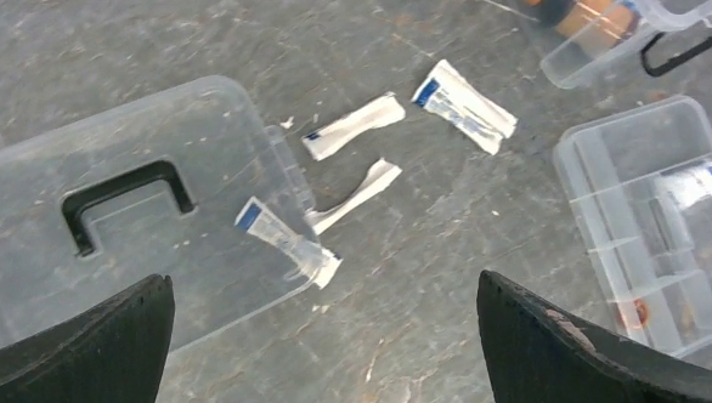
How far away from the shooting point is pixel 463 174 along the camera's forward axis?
1.434 feet

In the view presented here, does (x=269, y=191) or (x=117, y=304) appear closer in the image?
(x=117, y=304)

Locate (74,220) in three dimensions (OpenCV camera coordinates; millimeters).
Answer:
(-182, 12, 329)

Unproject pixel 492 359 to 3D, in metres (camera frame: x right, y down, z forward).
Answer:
(0.035, 0.041, 0.135)

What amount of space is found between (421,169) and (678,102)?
0.826 feet

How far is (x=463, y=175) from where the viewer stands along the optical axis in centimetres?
43.7

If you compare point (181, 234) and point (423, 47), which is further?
point (423, 47)

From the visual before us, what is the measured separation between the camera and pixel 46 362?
82mm

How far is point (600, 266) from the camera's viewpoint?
0.455 m

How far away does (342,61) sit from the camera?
0.428 m

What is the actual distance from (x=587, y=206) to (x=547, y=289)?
3.01 inches

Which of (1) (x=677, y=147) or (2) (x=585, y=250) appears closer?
(2) (x=585, y=250)

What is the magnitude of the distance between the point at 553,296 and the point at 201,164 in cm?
30.0

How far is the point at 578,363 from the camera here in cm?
9.0

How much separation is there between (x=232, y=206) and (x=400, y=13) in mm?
218

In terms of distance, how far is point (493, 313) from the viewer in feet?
0.444

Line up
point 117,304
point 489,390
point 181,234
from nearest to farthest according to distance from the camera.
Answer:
1. point 117,304
2. point 181,234
3. point 489,390

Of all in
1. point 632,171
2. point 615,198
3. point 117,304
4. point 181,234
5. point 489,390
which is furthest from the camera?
point 632,171

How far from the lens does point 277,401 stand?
1.191 feet

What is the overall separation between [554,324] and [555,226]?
37.0cm

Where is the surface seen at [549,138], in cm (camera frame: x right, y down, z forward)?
(16.8, -5.4, 46.7)

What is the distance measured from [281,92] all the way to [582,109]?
27.1 cm

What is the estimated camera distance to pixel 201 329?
359 millimetres
